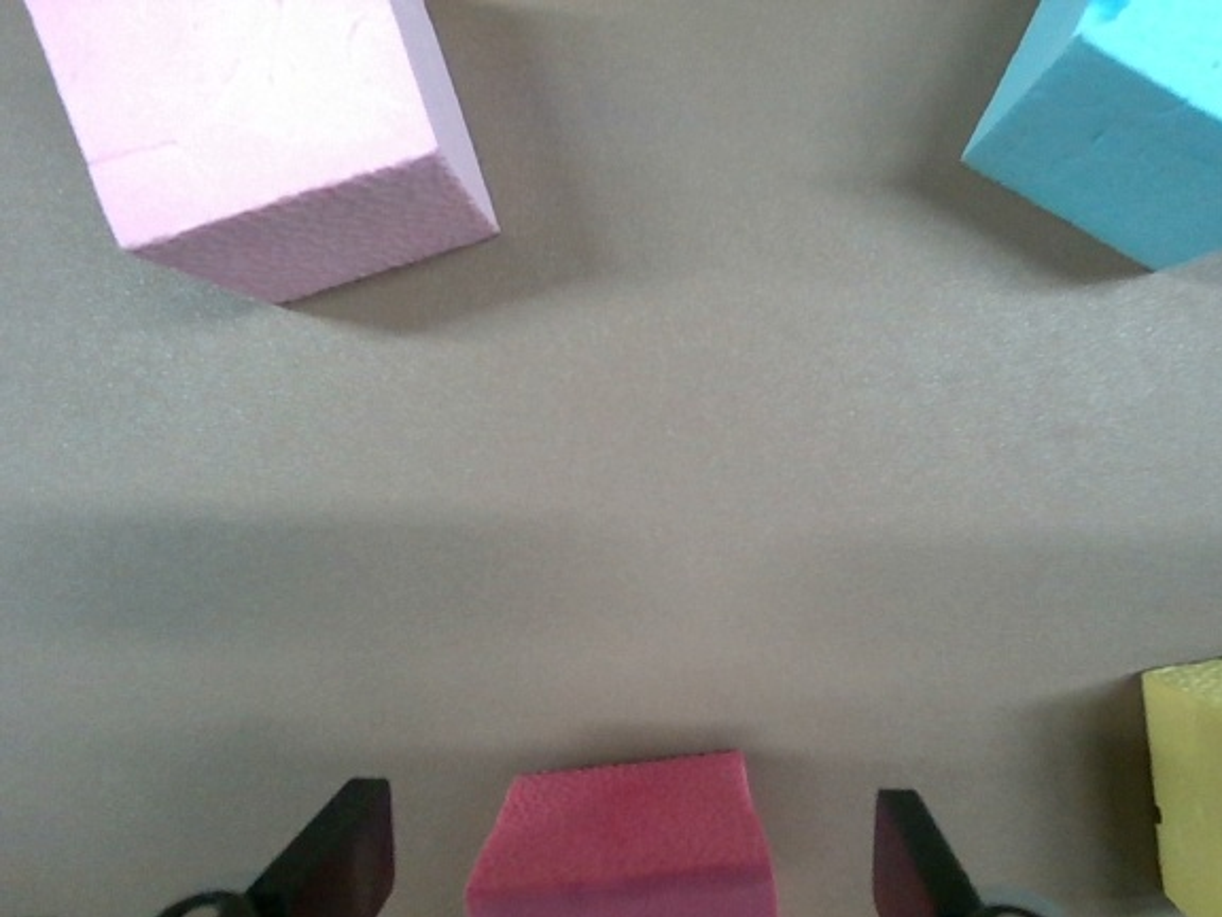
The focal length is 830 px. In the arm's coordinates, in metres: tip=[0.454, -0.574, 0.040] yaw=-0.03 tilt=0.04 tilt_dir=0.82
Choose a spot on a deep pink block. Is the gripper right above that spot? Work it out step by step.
Deep pink block: pixel (618, 879)
Where the gripper would land: (634, 829)
Gap right in the image ~ -0.003 m
Gap up in the image ~ -0.003 m
Image right, in the arm's axes = (cos(yaw), sin(yaw)) = (cos(-0.03), sin(-0.03)) = (1.000, -0.030)
Image up, in the arm's axes = (-sin(yaw), cos(yaw)) = (0.030, 1.000)
Move = gap right * image right + gap up * image up = -0.003 * (1.000, -0.030) + (-0.003) * (0.030, 1.000) = (-0.003, -0.003) m
Target = tip + move = (0.454, -0.574) + (-0.003, -0.003) = (0.451, -0.577) m
Length of the move = sqrt((-0.003)**2 + (-0.003)**2) = 0.004 m
Lined up (within 0.02 m)? 0.004 < 0.02, so yes
